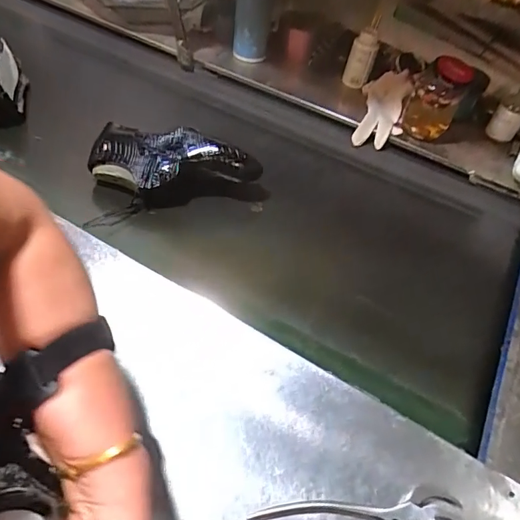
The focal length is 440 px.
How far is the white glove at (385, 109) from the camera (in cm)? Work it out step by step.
Opposite edges: (394, 71), (357, 146)
True size across the view: about 15.8 cm
Apparent size = sqrt((394 - 357)^2 + (146 - 71)^2) = 84 px
Distance = focal length * true size / apparent size = 440 * 15.8 / 84 = 82.8 cm
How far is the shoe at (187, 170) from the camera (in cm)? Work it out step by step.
Opposite edges: (87, 162), (262, 172)
True size across the view: about 26.3 cm
Apparent size = sqrt((262 - 87)^2 + (172 - 162)^2) = 175 px
Distance = focal length * true size / apparent size = 440 * 26.3 / 175 = 66.1 cm
